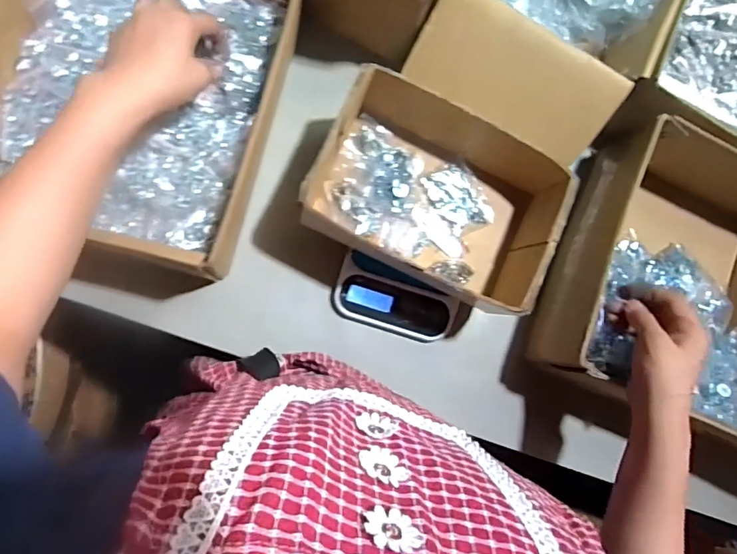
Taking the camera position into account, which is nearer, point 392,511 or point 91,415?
point 392,511

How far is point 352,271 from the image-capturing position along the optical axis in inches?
22.31

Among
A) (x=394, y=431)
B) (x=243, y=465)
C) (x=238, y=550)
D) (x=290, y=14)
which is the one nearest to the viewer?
(x=238, y=550)

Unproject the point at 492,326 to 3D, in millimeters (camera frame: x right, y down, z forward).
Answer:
(156, 63, 608)

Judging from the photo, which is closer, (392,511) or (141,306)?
(392,511)

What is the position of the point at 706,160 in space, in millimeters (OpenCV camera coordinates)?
(518, -179, 738)

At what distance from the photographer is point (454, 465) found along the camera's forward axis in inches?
11.48

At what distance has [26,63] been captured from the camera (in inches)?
17.89

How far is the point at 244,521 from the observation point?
0.648 feet

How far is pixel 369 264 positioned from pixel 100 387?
71.3 centimetres

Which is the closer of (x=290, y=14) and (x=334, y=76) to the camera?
(x=290, y=14)

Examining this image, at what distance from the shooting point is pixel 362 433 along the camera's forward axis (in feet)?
0.962

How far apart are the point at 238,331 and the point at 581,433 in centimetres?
44.4

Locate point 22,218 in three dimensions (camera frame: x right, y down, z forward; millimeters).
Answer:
(-238, -40, 331)

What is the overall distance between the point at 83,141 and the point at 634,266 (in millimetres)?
603

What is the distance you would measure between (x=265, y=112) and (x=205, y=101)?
0.084m

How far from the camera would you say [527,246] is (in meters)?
0.545

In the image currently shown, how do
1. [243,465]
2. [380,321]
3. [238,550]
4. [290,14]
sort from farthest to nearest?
[380,321] > [290,14] > [243,465] > [238,550]

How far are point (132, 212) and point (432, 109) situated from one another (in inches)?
13.47

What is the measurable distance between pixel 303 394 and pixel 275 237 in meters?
0.285

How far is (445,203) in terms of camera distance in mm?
565

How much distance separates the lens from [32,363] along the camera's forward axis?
72.2 centimetres

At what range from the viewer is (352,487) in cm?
24.5
